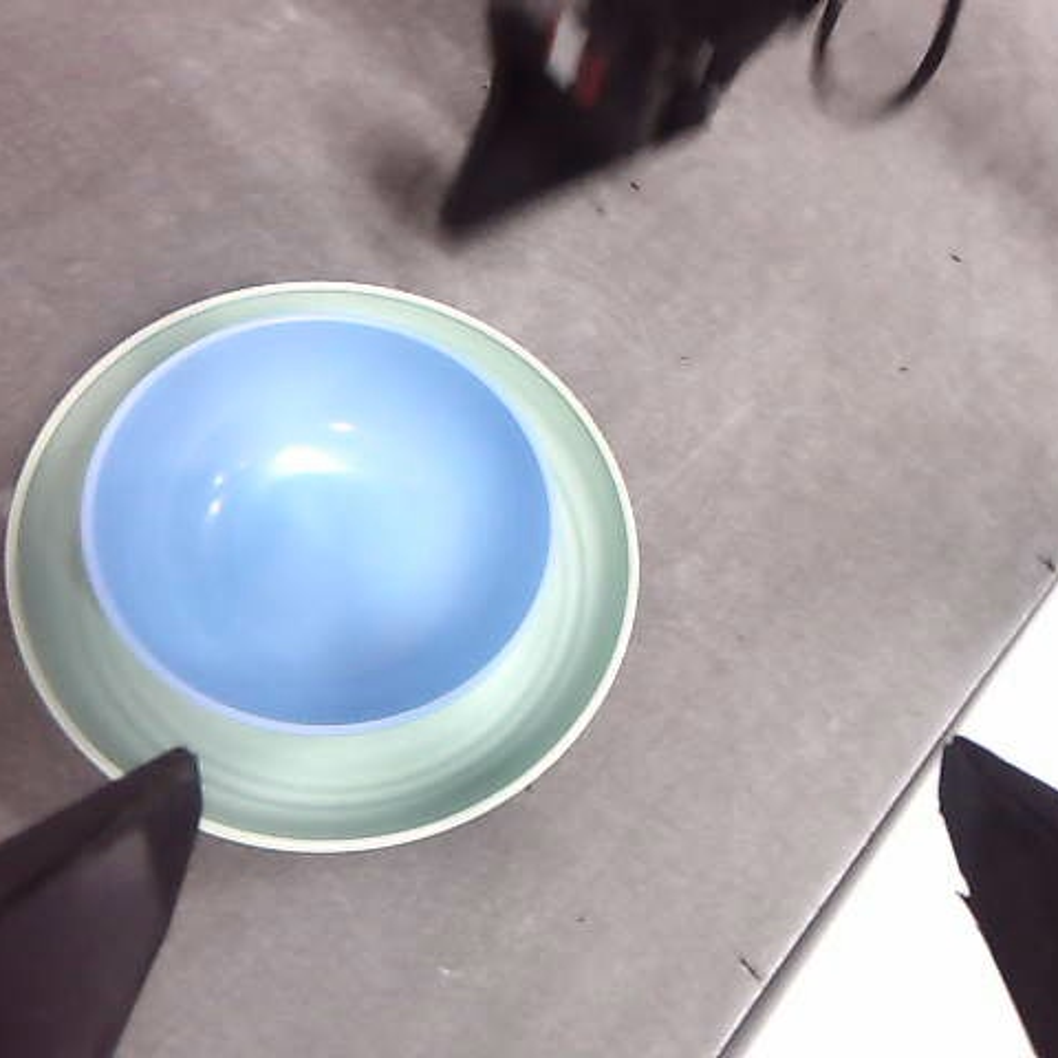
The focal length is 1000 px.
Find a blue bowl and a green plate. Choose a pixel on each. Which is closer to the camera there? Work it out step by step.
Blue bowl: at (316, 497), depth: about 35.6 cm
Green plate: at (393, 783), depth: about 32.4 cm
Comparison: 32.4 < 35.6
Answer: green plate
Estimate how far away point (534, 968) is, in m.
0.32
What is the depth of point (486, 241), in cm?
42.2
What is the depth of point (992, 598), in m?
0.42
